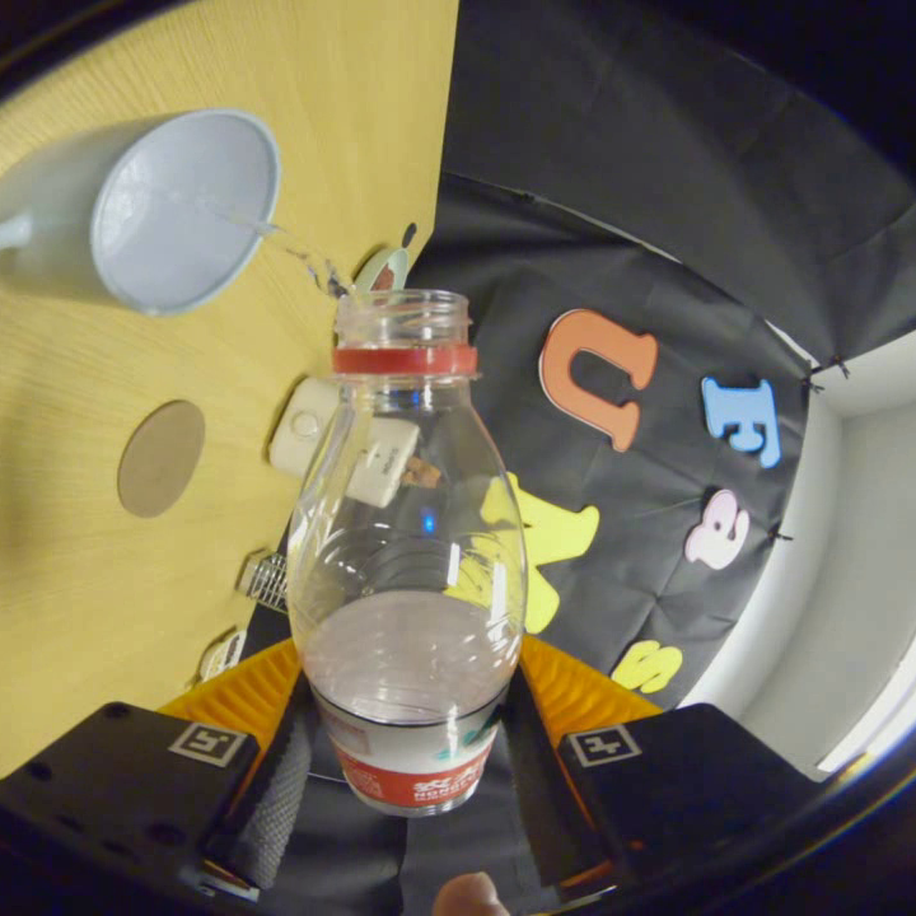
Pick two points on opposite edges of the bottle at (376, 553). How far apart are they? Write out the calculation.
Real size ~ 5.9 cm
Edge pixels: (286, 553), (524, 553)
Size in the image = 524 - 286 = 238 px
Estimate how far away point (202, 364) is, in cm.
31.5
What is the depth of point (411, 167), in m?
0.48
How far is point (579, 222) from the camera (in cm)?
83.5
